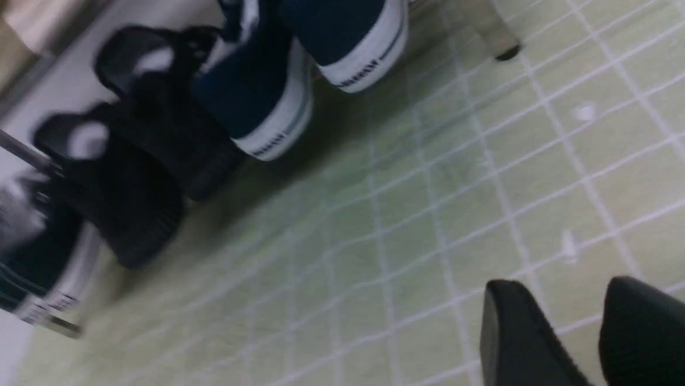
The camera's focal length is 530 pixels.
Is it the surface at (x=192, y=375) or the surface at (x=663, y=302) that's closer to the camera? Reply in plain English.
The surface at (x=663, y=302).

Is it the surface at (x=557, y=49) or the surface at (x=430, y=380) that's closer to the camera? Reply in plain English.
The surface at (x=430, y=380).

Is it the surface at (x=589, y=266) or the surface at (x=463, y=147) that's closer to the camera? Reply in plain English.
The surface at (x=589, y=266).

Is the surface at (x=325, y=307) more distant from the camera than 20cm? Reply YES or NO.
YES

